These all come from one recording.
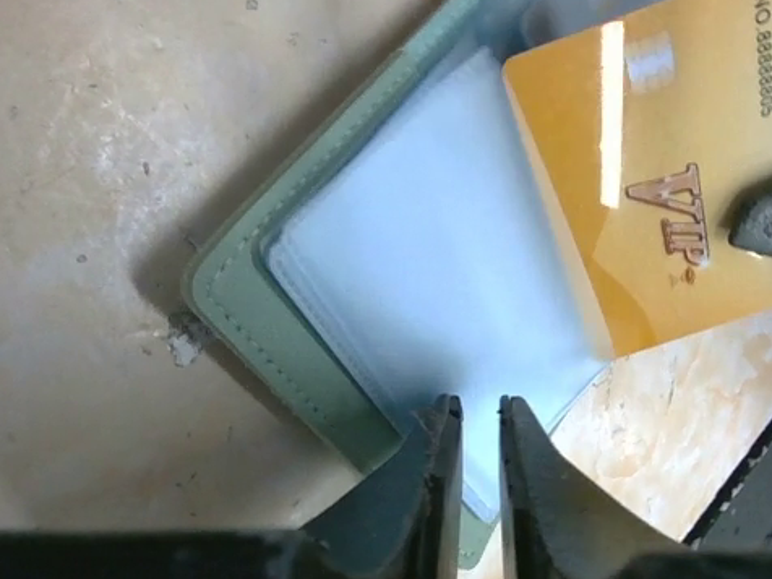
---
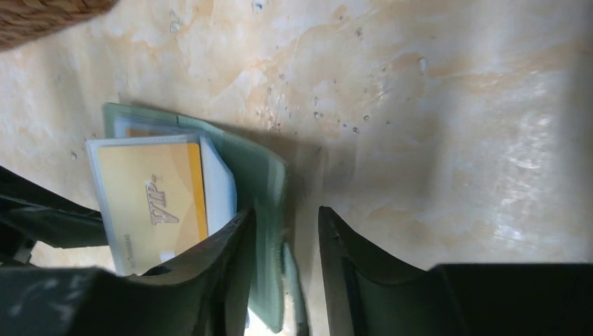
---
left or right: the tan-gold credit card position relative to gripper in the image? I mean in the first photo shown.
right

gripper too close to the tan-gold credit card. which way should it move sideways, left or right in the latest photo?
right

